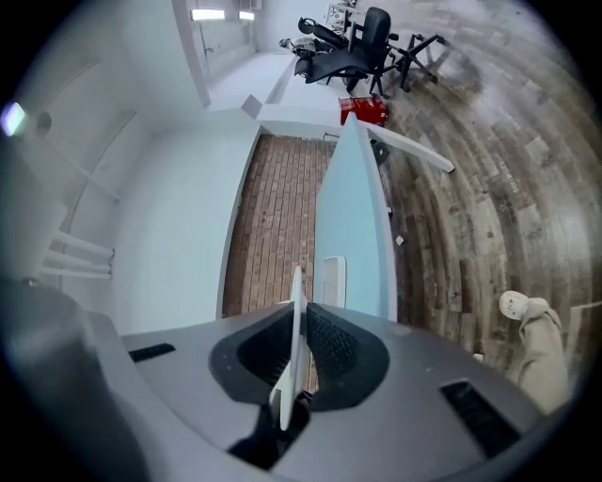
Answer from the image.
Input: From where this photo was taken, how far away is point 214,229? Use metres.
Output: 0.991 metres
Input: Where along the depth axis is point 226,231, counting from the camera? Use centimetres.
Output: 99.5 centimetres
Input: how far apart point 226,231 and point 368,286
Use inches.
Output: 39.7 inches
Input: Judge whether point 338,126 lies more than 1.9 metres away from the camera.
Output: no
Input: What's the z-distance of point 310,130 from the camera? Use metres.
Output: 1.417 metres
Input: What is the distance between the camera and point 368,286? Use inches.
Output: 13.9 inches
